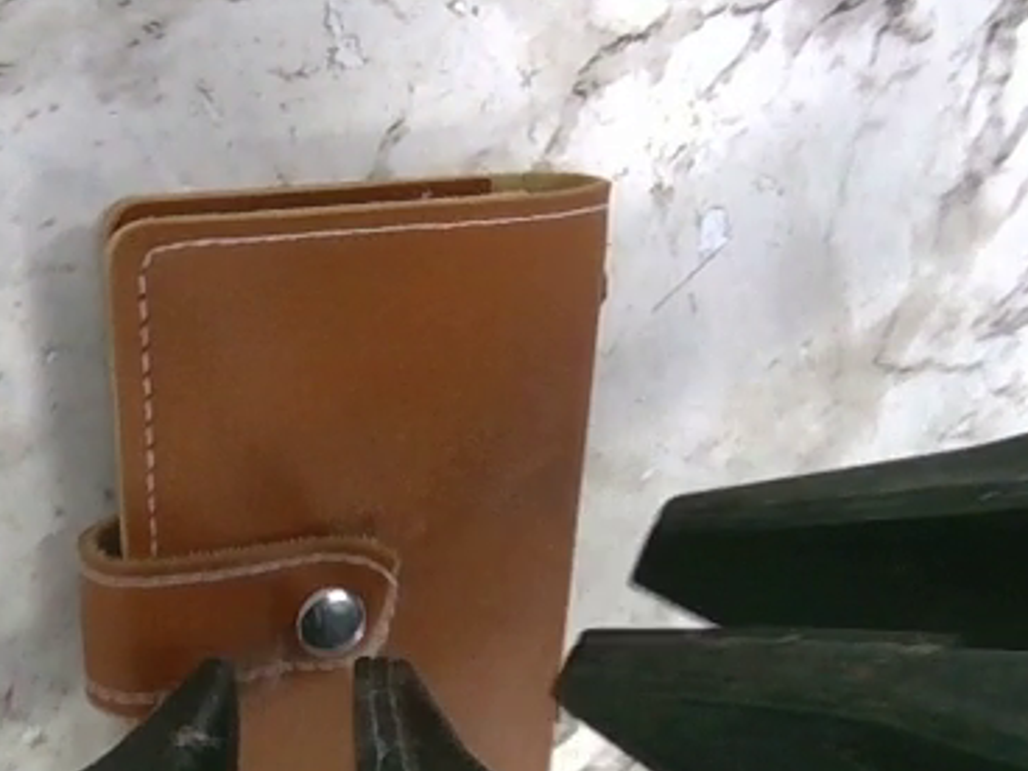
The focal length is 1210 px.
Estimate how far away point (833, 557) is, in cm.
14.3
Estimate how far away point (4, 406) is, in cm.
14.9
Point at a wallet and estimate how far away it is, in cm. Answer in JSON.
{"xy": [356, 322], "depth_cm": 15.2}
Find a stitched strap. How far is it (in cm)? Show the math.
Location: (191, 607)
Opposite edges: (82, 618), (392, 618)
Size in the image = 392 - 82 = 310 px
True size ≈ 4.2 cm
Depth = focal length · true size / size in the image = 1210 · 4.2 / 310 = 16.4 cm
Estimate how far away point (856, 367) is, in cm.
23.7
